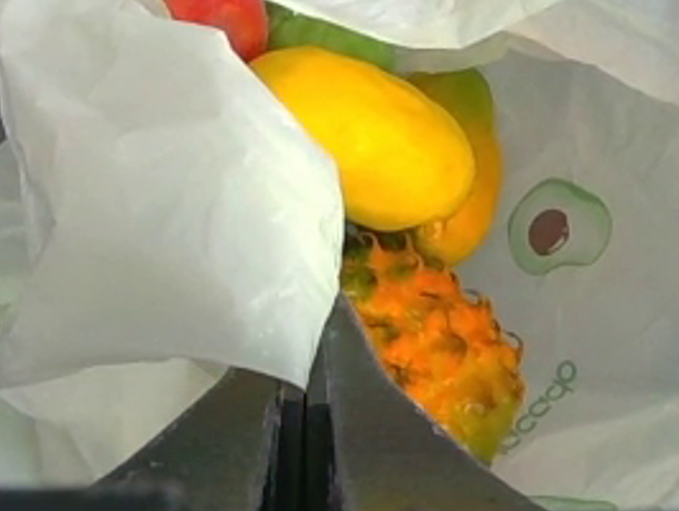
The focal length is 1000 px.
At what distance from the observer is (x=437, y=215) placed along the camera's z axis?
395 mm

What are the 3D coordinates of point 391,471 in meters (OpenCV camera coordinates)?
(0.004, 0.018, 0.086)

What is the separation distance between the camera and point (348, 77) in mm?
372

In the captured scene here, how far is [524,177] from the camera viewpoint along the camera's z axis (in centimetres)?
40.1

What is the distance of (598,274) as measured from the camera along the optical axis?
0.379m

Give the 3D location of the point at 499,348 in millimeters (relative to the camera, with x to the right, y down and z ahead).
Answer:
(61, 35, 391)

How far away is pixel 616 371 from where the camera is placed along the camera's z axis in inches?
14.54

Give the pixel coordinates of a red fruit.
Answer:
(215, 8)

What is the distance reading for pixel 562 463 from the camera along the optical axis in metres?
0.369

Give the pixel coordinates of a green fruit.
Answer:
(333,39)

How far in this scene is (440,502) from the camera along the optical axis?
80mm

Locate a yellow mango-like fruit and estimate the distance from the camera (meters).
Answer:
[363, 134], 0.367 meters

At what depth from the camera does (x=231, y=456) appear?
88mm
